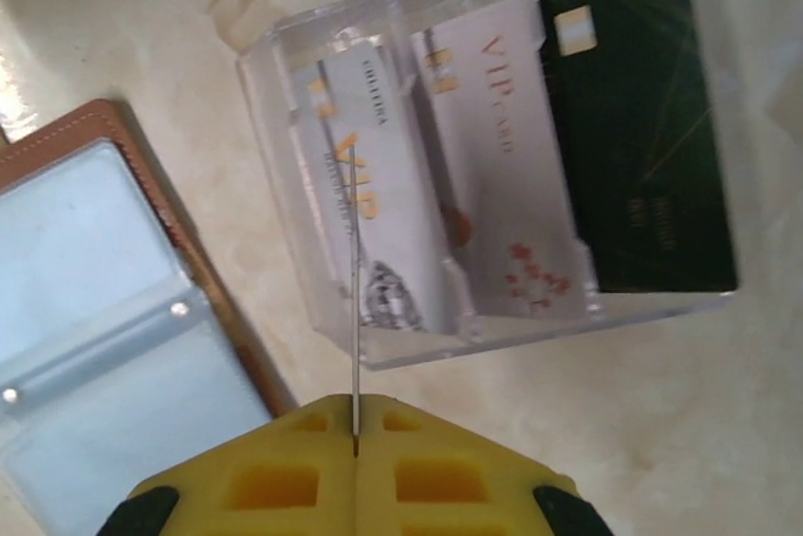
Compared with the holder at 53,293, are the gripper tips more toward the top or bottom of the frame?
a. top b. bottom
b
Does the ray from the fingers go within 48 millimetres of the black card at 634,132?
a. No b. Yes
a
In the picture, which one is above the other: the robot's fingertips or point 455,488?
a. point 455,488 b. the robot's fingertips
b
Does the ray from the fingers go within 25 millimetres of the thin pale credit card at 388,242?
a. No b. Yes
b
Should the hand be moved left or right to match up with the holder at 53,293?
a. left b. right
a
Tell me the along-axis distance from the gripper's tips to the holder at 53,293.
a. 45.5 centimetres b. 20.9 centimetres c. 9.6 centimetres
c
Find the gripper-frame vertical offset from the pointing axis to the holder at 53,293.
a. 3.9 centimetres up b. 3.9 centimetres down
b
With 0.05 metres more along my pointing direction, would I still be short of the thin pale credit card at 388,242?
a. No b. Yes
b
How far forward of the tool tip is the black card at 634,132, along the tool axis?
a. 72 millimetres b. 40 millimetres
a
